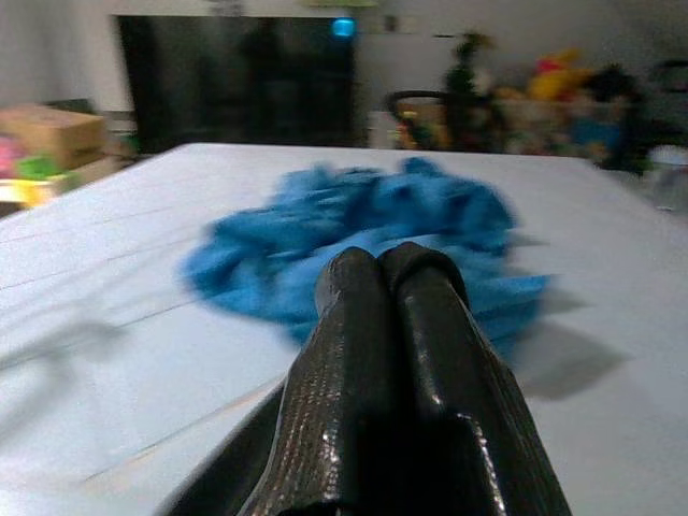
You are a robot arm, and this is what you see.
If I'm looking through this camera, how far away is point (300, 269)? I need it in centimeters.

27.8 centimeters

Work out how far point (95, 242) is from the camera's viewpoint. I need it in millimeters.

438 millimeters

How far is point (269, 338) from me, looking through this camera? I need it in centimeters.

29.1 centimeters

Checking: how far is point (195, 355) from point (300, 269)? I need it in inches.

3.4 inches

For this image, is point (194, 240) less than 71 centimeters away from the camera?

Yep

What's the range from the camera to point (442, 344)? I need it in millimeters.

63 millimeters

